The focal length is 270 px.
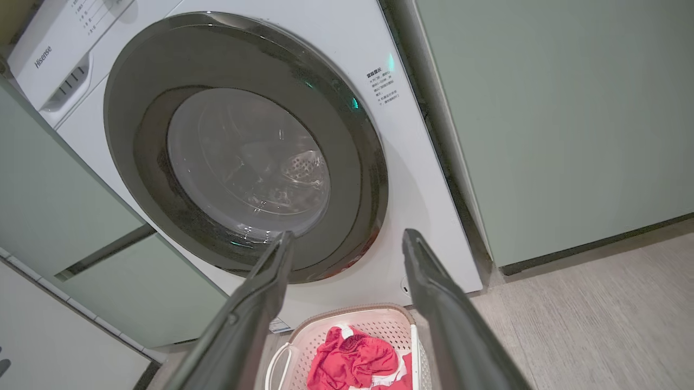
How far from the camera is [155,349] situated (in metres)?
1.019

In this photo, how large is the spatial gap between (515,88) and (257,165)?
437 millimetres

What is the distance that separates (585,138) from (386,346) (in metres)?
0.535

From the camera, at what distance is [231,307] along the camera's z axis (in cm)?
7.4

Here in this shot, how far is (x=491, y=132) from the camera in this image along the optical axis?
0.412 meters

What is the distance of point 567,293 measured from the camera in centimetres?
54.0

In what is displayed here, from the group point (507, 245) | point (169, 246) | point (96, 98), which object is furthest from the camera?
point (169, 246)

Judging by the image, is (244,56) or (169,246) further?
(169,246)

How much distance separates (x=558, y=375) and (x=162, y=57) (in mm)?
803

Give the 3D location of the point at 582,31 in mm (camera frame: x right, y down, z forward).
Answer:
(304, -210, 330)

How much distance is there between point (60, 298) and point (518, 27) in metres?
1.274

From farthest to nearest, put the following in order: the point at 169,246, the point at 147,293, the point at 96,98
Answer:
the point at 147,293 > the point at 169,246 > the point at 96,98

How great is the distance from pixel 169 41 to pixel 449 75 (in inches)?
15.07

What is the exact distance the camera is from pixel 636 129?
38.9 cm

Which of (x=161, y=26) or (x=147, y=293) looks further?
(x=147, y=293)

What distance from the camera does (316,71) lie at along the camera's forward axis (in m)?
0.341

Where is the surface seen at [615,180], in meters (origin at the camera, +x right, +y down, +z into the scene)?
(0.456, -0.022, 0.437)

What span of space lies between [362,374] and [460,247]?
13.31 inches

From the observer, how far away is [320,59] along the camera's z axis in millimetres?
343

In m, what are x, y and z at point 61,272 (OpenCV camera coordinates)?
(-0.807, 0.224, 0.717)

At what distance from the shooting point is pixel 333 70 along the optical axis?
0.347m

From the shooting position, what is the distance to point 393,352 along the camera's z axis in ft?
1.878

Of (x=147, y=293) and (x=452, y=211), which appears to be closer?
(x=452, y=211)
